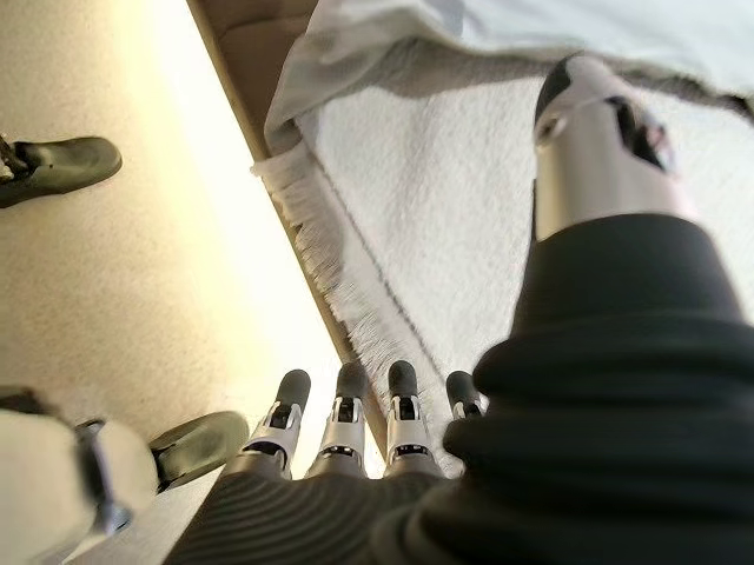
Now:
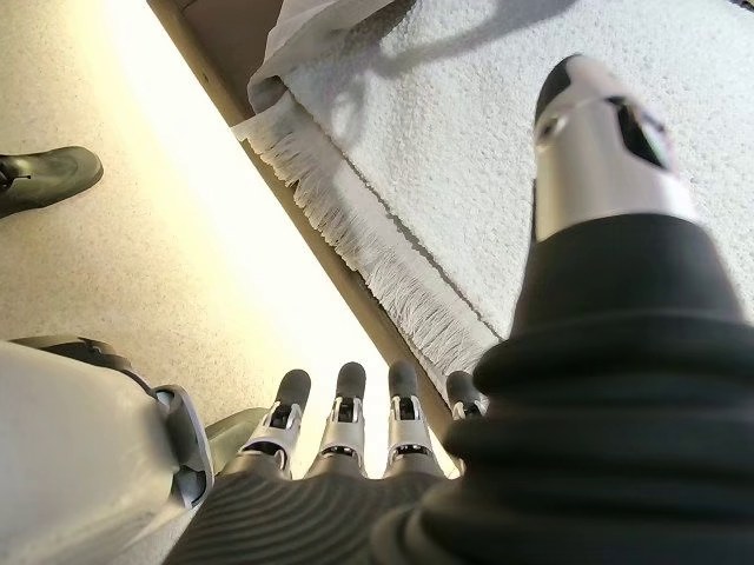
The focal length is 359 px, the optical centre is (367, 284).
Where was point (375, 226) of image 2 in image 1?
[365, 285]
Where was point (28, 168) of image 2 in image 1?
[51, 157]
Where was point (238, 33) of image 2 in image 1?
[270, 62]
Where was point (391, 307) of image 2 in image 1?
[367, 363]
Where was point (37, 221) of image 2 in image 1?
[54, 207]
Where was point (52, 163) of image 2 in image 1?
[74, 152]
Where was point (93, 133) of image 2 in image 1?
[120, 125]
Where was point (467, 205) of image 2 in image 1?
[453, 285]
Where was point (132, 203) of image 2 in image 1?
[147, 200]
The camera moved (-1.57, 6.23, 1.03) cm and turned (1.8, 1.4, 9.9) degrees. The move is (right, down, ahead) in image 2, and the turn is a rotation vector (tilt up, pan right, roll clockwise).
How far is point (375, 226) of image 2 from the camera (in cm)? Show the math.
Match in image 1: (365, 285)
Lens distortion: small
With the camera's turn undone = (365, 285) rotated by (-1.8, -1.4, -9.9) degrees = (357, 297)
Parallax in y = 297 - 226 = 71 px
Pixels from centre = 297 - 284 = 13 px
Depth = (focal length · move down - pixels from centre · move ahead) / parallax = (359 · 6.23 - 13 · 1.03) / 71 = (2236.57 - 13.39) / 71 = 2223.18 / 71 = 31.3 cm
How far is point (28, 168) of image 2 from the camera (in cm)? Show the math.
Match in image 1: (51, 157)
Lens distortion: small
With the camera's turn undone = (51, 157) rotated by (-1.8, -1.4, -9.9) degrees = (21, 224)
Parallax in y = 224 - 168 = 56 px
Pixels from centre = 224 - 284 = -60 px
Depth = (focal length · move down - pixels from centre · move ahead) / parallax = (359 · 6.23 - (-60) · 1.03) / 56 = (2236.57 - (-61.8)) / 56 = 2298.37 / 56 = 41.0 cm
